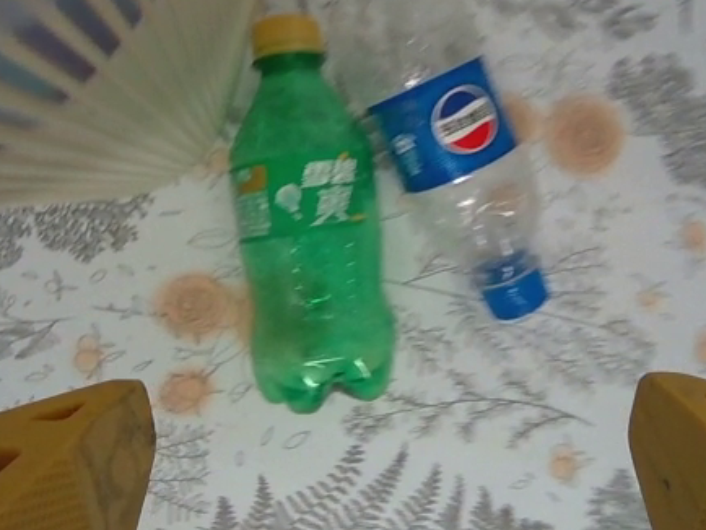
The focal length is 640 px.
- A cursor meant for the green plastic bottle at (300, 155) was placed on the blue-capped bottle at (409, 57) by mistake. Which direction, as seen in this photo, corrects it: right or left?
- Left.
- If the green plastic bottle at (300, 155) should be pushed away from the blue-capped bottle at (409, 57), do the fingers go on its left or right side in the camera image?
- Right.
